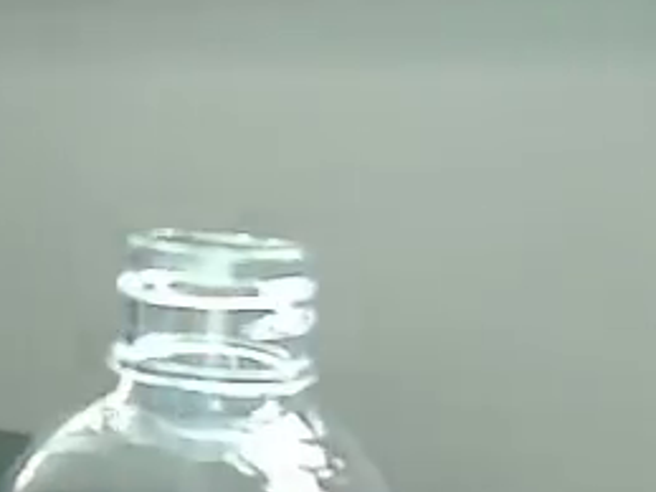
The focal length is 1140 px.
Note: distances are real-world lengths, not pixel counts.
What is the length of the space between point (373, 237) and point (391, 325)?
0.135 ft

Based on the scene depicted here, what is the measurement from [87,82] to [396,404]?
0.196m

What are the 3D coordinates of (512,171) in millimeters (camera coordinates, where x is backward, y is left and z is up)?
(-443, -69, 27)

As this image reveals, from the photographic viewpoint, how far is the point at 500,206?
450 millimetres

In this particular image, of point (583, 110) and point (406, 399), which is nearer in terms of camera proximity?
point (583, 110)

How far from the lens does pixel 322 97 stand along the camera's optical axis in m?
0.461

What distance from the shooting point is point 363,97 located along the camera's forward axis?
0.454 m

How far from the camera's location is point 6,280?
574 millimetres

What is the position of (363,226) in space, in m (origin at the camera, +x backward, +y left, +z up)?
(-0.478, -0.014, 0.008)

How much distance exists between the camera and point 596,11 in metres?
0.408

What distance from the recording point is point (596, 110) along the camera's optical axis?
421 millimetres

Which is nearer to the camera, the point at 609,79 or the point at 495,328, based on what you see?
the point at 609,79

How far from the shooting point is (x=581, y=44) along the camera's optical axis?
414 millimetres

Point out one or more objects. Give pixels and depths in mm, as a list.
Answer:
- white wall [604, 194]: 432 mm

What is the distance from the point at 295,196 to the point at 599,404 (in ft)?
0.493

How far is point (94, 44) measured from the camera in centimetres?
49.2

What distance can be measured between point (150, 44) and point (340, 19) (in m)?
0.087
